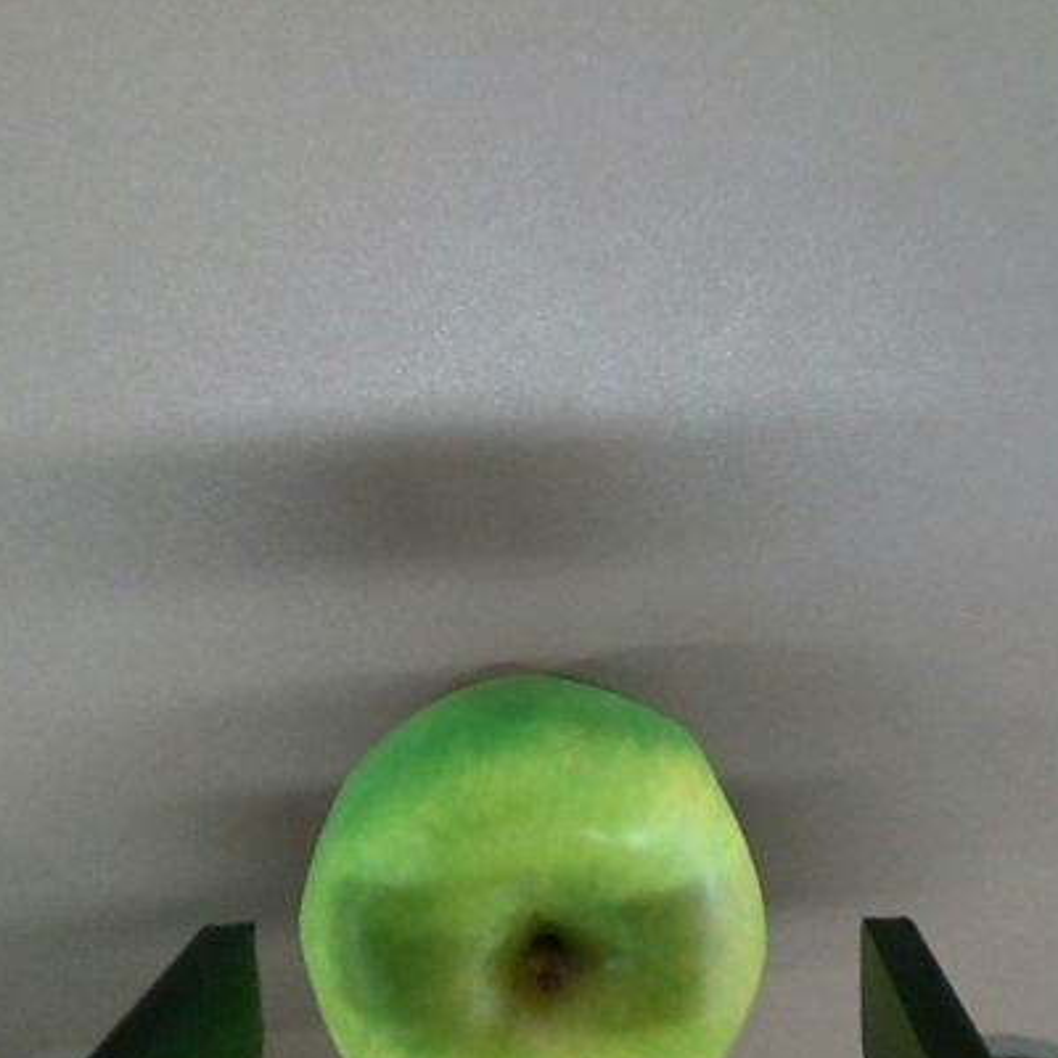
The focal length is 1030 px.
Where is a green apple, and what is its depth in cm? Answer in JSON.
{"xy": [530, 919], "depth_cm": 16.4}
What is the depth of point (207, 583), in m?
0.21
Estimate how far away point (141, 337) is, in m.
0.21
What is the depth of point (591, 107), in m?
0.21
